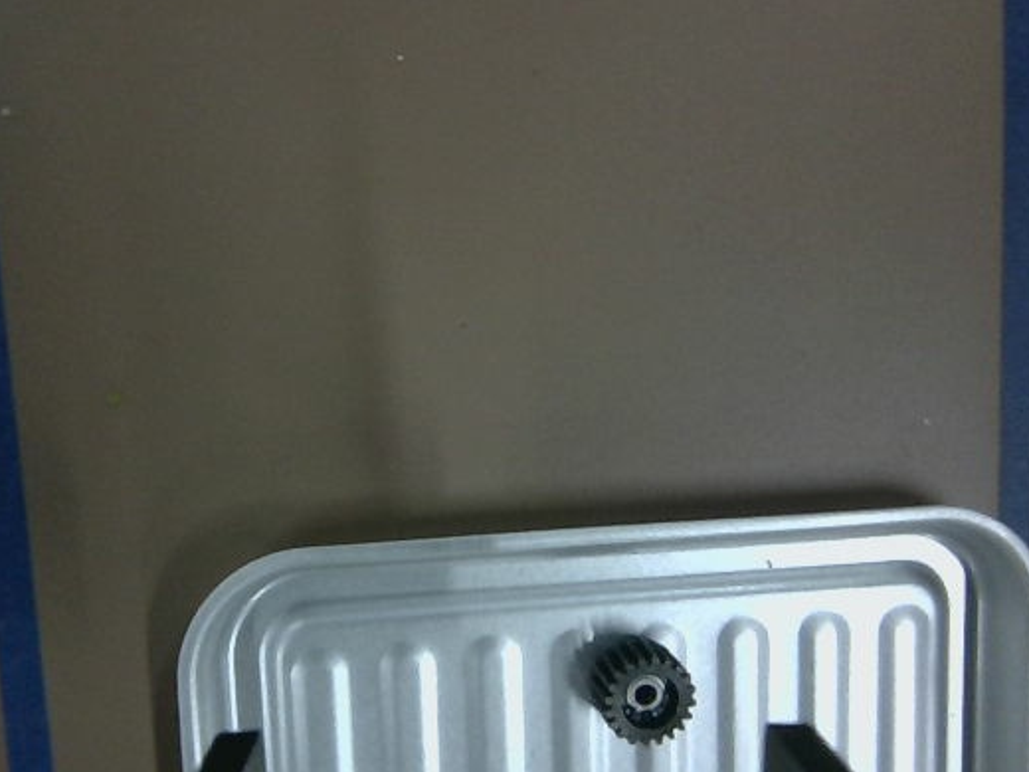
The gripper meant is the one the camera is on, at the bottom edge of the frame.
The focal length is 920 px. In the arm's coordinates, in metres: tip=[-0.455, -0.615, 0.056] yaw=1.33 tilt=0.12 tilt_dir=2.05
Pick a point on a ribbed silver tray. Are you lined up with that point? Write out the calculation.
Ribbed silver tray: at (400, 703)
Spot straight below the gripper: (471, 666)
Error right in the image ≈ -0.017 m
Error up in the image ≈ -0.008 m
Image right, in the arm's axes = (cos(yaw), sin(yaw)) = (cos(1.33), sin(1.33)) = (0.238, 0.971)
Image up, in the arm's axes = (-sin(yaw), cos(yaw)) = (-0.971, 0.238)
Move = error right · image right + error up · image up = -0.017 · (0.238, 0.971) + (-0.008) · (-0.971, 0.238) = (0.004, -0.018) m
Target = tip + move = (-0.455, -0.615) + (0.004, -0.018) = (-0.451, -0.633) m
Length of the move = √(0.004² + (-0.018)²) = 0.018 m
Lined up (within 0.02 m)? 0.018 < 0.02, so yes
